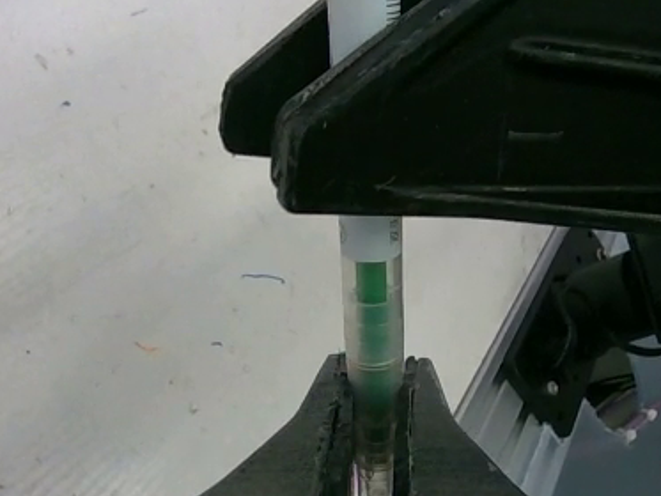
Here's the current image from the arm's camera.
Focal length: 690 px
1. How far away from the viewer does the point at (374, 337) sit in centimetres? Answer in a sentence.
Along the camera's viewing axis, the point at (374, 337) is 11.3 cm out.
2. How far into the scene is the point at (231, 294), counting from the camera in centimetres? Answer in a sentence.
From the viewpoint of this photo, the point at (231, 294) is 33.0 cm away.
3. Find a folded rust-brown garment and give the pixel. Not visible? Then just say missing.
missing
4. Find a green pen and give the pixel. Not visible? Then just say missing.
(371, 291)
